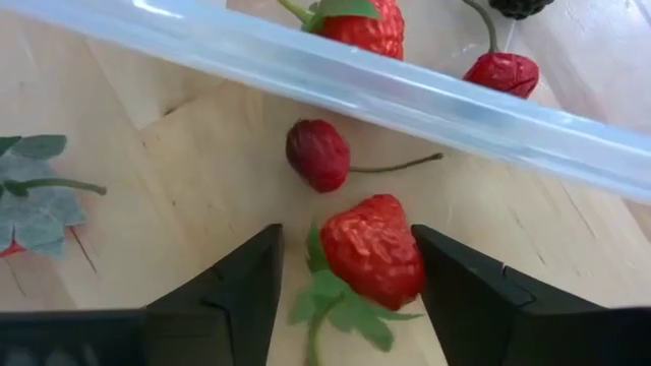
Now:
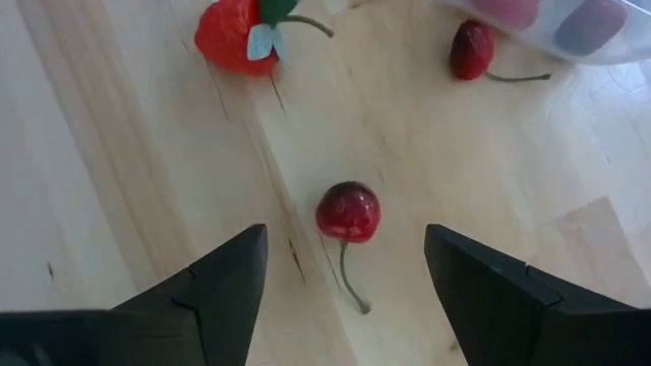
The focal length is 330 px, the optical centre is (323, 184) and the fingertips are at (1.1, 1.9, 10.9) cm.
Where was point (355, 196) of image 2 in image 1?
out of view
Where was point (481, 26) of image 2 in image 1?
[321, 127]
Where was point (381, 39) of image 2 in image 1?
[211, 148]
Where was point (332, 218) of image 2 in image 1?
out of view
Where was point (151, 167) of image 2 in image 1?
out of view
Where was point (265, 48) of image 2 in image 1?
[4, 239]
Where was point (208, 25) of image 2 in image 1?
out of view
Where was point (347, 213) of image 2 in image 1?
out of view
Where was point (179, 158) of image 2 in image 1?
out of view
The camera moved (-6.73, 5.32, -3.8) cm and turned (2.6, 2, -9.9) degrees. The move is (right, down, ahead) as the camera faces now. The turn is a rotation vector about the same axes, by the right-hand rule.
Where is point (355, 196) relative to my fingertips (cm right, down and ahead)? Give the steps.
In image 1: out of view, so can't triangulate
Depth ≈ 12.3 cm
Right of the camera = (x − centre x) × depth / focal length = (355 − 323) × 12.3 / 330 = 1.2 cm
Down from the camera = (y − centre y) × depth / focal length = (196 − 184) × 12.3 / 330 = 0.4 cm
Offset = (right, down, depth) − fingertips = (1.2, 0.4, 12.3) − (1.1, 1.9, 10.9) = (0.1, -1.5, 1.4) cm
Is that point where the fingertips would close? no
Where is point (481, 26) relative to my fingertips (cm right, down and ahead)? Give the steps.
In image 1: (321, 127)
Lens distortion: small
With the camera's turn undone = (321, 127) rotated by (-2.6, -2, 9.9) degrees = (318, 142)
Disparity in x = 318 − 481 = -163 px
Pixels from centre = 318 − 323 = -5 px
Depth = (focal length × move right − pixels from centre × move ahead) / disparity = (330 × (-6.73) − (-5) × (-3.8)) / (-163) = (-2220.9 − 19) / (-163) = -2239.9 / (-163) = 13.7 cm
Right of the camera = (x − centre x) × depth / focal length = (481 − 323) × 13.7 / 330 = 6.6 cm
Down from the camera = (y − centre y) × depth / focal length = (26 − 184) × 13.7 / 330 = -6.6 cm
Offset = (right, down, depth) − fingertips = (6.6, -6.6, 13.7) − (1.1, 1.9, 10.9) = (5.5, -8.5, 2.8) cm
Is that point where the fingertips would close? no
